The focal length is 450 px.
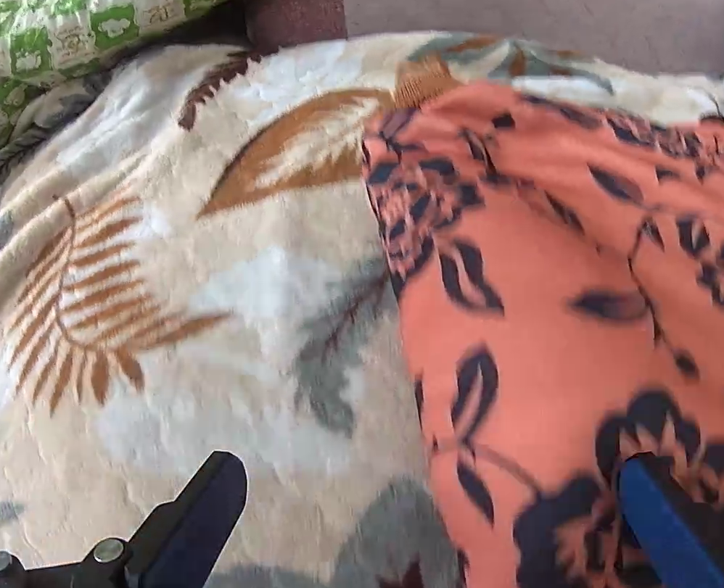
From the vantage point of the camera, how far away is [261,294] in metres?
0.210

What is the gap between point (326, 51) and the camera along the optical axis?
0.326 meters

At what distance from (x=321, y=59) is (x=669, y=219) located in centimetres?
28.2

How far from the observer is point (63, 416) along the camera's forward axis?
7.01 inches

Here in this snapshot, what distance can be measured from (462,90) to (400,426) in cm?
16.2

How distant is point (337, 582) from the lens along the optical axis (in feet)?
0.443

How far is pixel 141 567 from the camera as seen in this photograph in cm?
6.3

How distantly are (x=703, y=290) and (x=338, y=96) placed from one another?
27.0cm

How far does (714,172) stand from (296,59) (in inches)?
12.18

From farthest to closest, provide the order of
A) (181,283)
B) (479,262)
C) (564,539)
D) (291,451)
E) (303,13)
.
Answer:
1. (303,13)
2. (181,283)
3. (291,451)
4. (479,262)
5. (564,539)

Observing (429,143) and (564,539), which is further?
(429,143)

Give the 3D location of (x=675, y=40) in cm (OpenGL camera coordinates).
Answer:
(30.4, 27.2, -31.6)

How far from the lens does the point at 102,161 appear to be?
0.280 m

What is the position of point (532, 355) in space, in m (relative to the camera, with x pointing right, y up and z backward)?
(0.048, -0.017, -0.119)

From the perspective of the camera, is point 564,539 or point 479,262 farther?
point 479,262

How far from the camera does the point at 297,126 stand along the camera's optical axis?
28.8 cm

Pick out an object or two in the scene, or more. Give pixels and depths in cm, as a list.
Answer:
- leaf-print blanket [154,338]: 20.0 cm
- orange flowered garment [611,338]: 12.0 cm

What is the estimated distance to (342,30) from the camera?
1.164 feet
